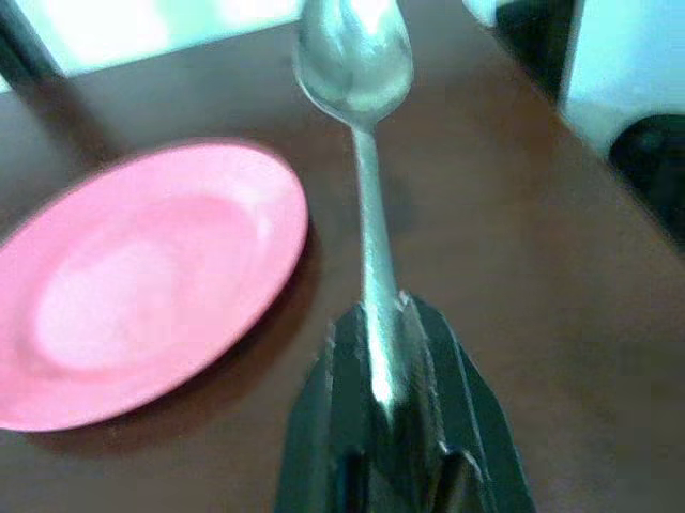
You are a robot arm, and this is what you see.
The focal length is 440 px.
[request] At what distance from the camera does the spoon located at (363,129) appear (cm)? Leave out the unit.
[reply] 15.7
[request] Depth check: which is nearer the camera, point (104,227) or point (415,405)?
[reply] point (415,405)
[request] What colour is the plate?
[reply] The plate is pink.
[request] Which object has the greater depth, point (102,346) or point (60,416)?
[reply] point (102,346)
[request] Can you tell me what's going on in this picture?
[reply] A dark gripper is holding a metal spoon above a brown table, with a pink plate lying to the left.
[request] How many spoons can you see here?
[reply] There is one spoon.
